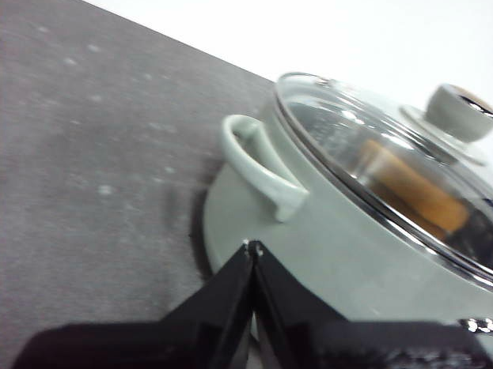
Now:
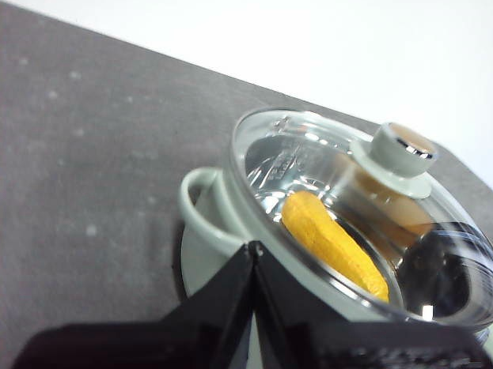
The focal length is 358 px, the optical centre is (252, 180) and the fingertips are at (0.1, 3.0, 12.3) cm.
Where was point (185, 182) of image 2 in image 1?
[226, 123]
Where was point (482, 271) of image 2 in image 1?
out of view
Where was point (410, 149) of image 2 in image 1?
[474, 105]
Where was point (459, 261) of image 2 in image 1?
out of view
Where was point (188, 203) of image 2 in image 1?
[233, 141]
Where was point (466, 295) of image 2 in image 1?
out of view
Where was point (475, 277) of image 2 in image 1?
out of view
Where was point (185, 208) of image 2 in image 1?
[231, 146]
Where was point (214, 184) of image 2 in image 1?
[255, 134]
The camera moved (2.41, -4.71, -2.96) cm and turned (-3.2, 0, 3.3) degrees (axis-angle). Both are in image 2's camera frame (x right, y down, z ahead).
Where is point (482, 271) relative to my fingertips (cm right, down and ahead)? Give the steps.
In image 1: out of view, so can't triangulate
Estimated depth ~ 29.1 cm
Right of the camera ~ 18.5 cm
Down from the camera ~ 7.3 cm
From the fingertips = (right, down, depth) - fingertips = (18.5, 7.3, 29.1) - (0.1, 3.0, 12.3) = (18.4, 4.3, 16.8) cm
Is that point where the fingertips would close? no
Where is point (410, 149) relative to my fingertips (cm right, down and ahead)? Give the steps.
In image 1: (474, 105)
Lens distortion: small
With the camera's turn undone = (474, 105) rotated by (3.2, 0, -3.3) degrees = (472, 71)
Parallax in y = 71 - 149 = -78 px
Pixels from centre = 71 - 180 = -109 px
Depth = (focal length * move down - pixels from centre * move ahead) / parallax = (358 * (-4.71) - (-109) * (-2.96)) / (-78) = (-1686.18 - 322.64) / (-78) = -2008.82 / (-78) = 25.8 cm
Right of the camera = (x - centre x) * depth / focal length = (410 - 252) * 25.8 / 358 = 11.4 cm
Down from the camera = (y - centre y) * depth / focal length = (149 - 180) * 25.8 / 358 = -2.2 cm
From the fingertips = (right, down, depth) - fingertips = (11.4, -2.2, 25.8) - (0.1, 3.0, 12.3) = (11.3, -5.2, 13.5) cm
Is that point where the fingertips would close? no
